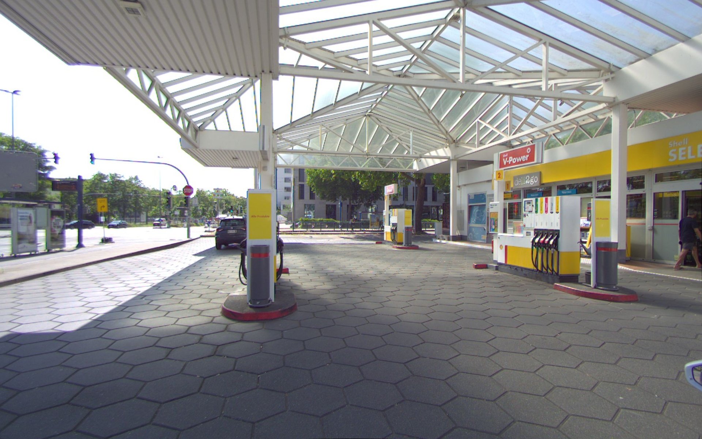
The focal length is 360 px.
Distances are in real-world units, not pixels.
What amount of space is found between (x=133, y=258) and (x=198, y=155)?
11.9 m

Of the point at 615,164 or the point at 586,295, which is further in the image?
the point at 615,164

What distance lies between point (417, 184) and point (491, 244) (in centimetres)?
2890

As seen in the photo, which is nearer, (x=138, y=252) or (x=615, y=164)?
(x=615, y=164)

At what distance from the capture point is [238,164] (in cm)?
2543

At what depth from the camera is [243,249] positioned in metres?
5.72

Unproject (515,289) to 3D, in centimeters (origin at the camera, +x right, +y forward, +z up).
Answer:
(325, 722, -130)

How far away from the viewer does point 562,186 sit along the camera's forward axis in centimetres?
1476

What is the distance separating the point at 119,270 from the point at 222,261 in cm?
276

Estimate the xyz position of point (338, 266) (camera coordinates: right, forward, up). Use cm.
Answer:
(-46, 1050, -123)

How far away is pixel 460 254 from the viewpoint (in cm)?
1350

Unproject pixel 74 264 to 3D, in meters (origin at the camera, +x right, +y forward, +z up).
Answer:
(-8.07, 10.38, -1.16)

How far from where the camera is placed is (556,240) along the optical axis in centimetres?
804

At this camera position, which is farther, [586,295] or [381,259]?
[381,259]

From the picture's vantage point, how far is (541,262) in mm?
8484

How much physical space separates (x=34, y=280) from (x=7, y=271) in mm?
2572

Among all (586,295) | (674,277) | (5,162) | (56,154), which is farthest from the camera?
(56,154)

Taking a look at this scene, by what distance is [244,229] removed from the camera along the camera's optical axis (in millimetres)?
5750

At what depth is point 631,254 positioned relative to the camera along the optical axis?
11.9 metres

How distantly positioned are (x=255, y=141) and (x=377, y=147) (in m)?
18.9

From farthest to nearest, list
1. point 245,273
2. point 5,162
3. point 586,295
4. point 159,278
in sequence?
point 5,162 > point 159,278 > point 586,295 > point 245,273

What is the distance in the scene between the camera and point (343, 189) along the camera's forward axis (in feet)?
222

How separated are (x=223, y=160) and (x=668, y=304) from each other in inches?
925
